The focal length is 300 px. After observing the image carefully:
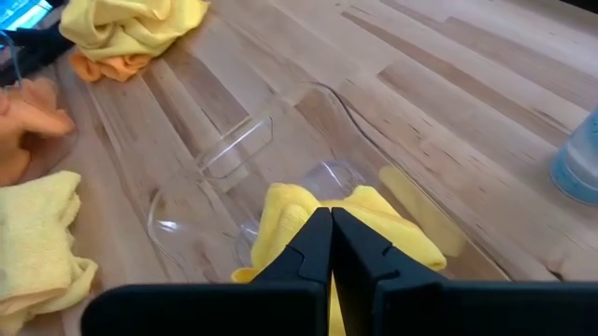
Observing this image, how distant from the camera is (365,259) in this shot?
67 mm

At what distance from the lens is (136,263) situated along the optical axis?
33.8cm

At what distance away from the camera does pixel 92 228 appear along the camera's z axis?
37.9cm

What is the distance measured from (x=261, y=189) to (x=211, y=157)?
0.278 ft

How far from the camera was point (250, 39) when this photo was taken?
436 millimetres

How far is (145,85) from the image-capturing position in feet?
1.531

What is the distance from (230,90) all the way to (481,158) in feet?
1.010

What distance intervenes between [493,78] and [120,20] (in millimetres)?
520

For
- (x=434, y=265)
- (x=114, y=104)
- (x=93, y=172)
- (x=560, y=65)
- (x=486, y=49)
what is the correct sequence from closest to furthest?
(x=434, y=265)
(x=560, y=65)
(x=486, y=49)
(x=93, y=172)
(x=114, y=104)

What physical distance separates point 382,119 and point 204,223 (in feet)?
0.737

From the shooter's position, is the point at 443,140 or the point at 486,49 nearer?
the point at 443,140

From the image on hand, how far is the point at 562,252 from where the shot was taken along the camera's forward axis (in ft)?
0.749

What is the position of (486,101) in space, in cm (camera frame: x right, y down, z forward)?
(17.9, -6.6, 29.4)

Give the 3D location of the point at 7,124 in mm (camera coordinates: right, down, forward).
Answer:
(-405, -60, 410)

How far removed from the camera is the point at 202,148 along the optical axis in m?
0.379

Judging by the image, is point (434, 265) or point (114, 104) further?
point (114, 104)

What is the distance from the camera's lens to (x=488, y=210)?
0.837ft

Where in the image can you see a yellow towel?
(279, 210)
